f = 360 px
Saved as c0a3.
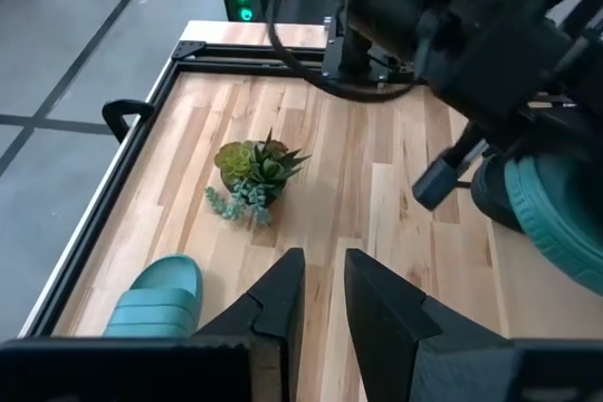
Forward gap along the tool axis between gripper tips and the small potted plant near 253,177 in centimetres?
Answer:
39.7
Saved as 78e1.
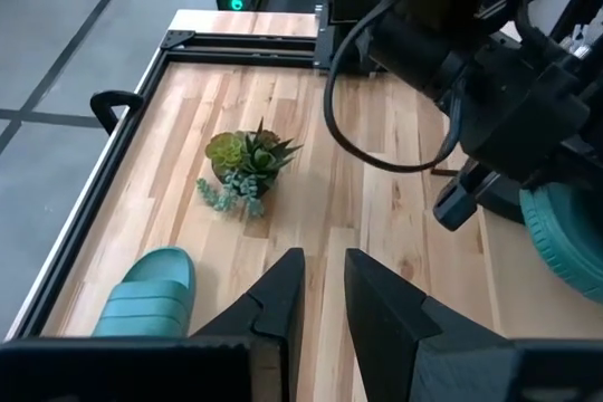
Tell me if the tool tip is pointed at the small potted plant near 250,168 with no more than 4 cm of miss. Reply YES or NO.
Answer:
NO.
